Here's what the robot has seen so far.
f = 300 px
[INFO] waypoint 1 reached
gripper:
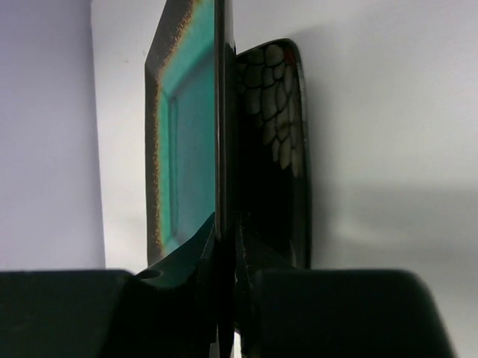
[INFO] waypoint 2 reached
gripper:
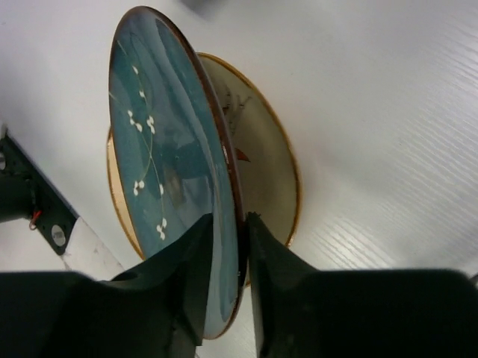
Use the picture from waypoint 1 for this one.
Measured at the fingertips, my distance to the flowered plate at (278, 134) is 6 centimetres.
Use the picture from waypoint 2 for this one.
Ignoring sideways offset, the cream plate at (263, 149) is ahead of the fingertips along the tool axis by 8 centimetres.
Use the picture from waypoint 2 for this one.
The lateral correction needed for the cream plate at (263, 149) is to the right.
